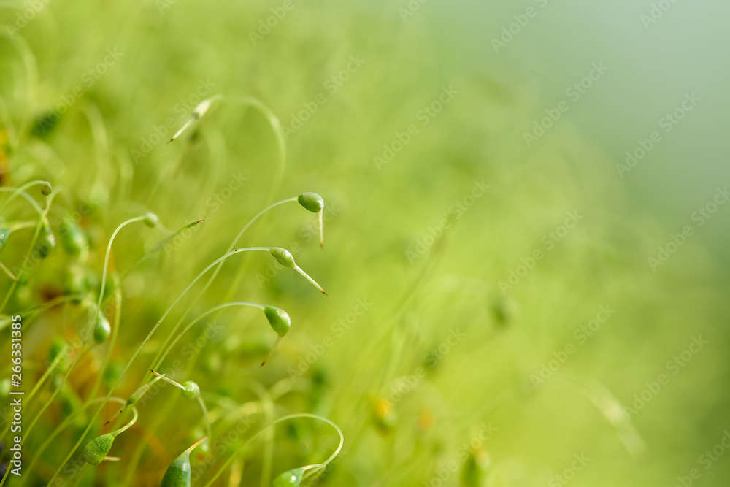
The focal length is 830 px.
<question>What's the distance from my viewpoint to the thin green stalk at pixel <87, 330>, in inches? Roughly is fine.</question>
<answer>~2 in</answer>
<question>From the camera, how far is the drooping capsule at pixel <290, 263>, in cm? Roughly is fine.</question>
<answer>~4 cm</answer>
